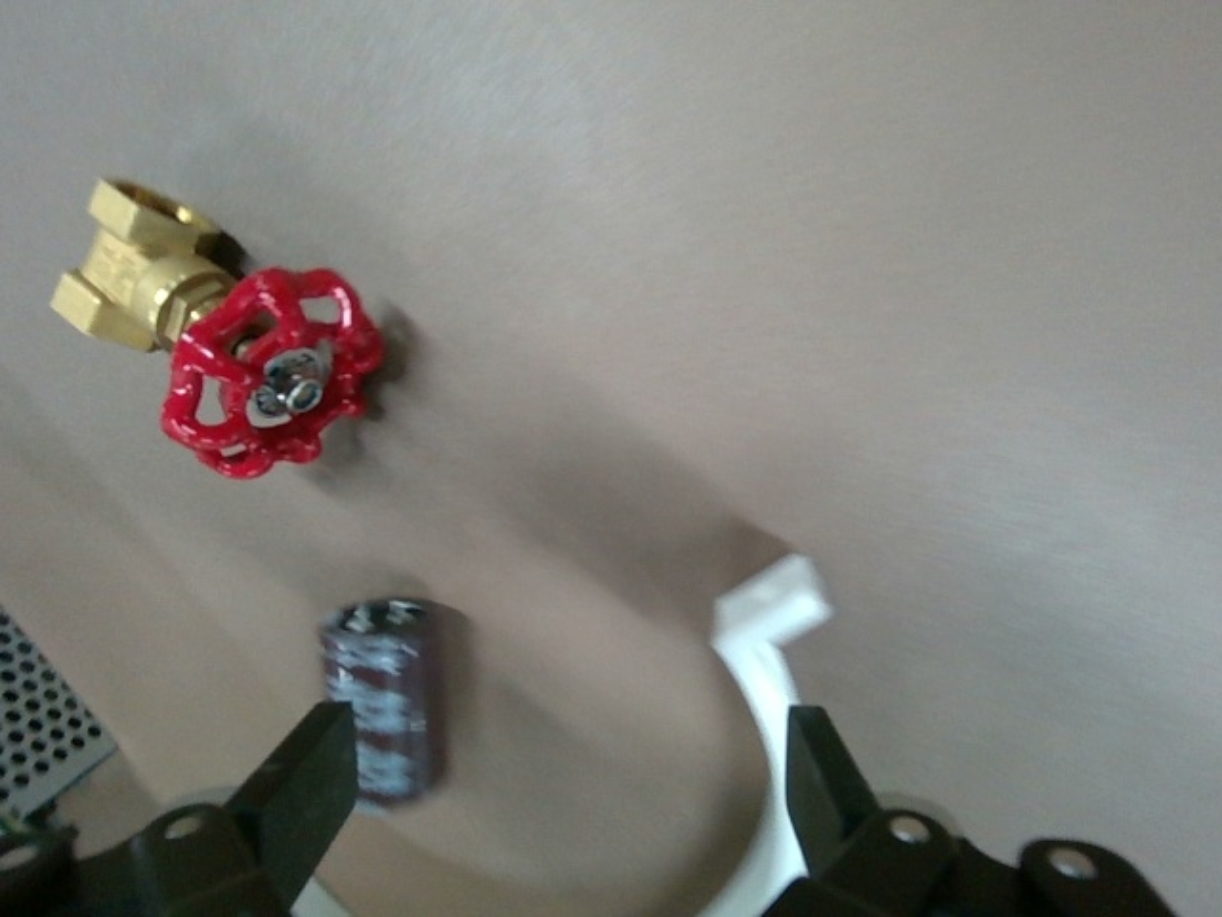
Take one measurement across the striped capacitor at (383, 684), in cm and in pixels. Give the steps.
Physical span ≈ 5.0 cm
Opposite edges: (374, 600), (398, 805)
Span in pixels = sqrt((398 - 374)^2 + (805 - 600)^2) = 206 px
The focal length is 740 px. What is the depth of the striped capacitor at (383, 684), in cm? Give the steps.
Distance = focal length * physical span / span in pixels = 740 * 5.0 / 206 = 18.0 cm
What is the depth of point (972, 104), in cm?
16.0
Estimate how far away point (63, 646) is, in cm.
21.2
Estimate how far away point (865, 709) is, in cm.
18.9
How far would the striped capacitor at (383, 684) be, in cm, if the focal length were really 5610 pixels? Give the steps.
Distance = focal length * physical span / span in pixels = 5610 * 5.0 / 206 = 136.2 cm
